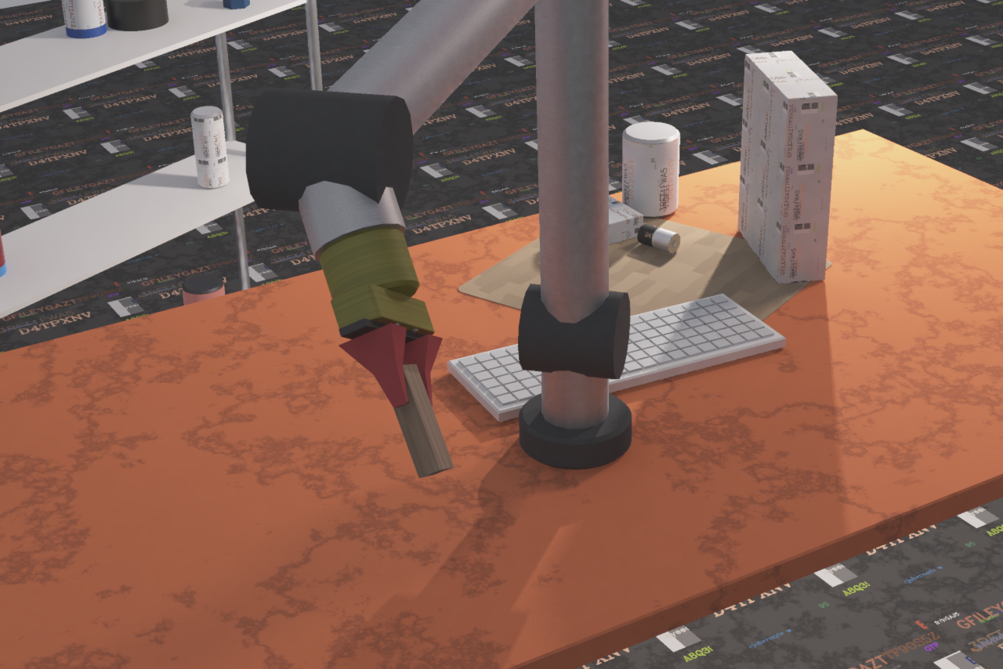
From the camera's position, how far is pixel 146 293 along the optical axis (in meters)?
4.058

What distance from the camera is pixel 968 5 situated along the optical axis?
233.80 inches

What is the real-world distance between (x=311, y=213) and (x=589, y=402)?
1.924 feet

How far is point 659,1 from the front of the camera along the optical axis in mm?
6050

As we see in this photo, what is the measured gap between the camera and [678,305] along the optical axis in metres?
2.023

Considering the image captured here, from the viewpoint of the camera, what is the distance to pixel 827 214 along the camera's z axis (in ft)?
6.806

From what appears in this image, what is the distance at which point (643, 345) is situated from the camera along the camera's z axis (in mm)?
1938

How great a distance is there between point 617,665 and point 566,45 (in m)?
1.475

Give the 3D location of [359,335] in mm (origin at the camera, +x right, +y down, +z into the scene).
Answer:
(-95, 1, 1166)

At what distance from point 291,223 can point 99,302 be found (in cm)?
59.0

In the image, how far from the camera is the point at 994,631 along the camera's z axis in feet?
9.352

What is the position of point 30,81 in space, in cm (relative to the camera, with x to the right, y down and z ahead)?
(-69.5, -37.4, 257.7)

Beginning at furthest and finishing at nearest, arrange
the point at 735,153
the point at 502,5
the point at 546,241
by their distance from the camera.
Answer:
1. the point at 735,153
2. the point at 546,241
3. the point at 502,5

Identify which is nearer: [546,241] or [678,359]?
[546,241]

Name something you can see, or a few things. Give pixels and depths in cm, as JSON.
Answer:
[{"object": "keyboard", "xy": [649, 354], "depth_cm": 191.8}, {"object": "box", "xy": [786, 165], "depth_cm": 203.6}]

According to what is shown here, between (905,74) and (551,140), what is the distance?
3.941 m

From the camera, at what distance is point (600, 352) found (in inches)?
66.32

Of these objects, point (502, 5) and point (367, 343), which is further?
point (502, 5)
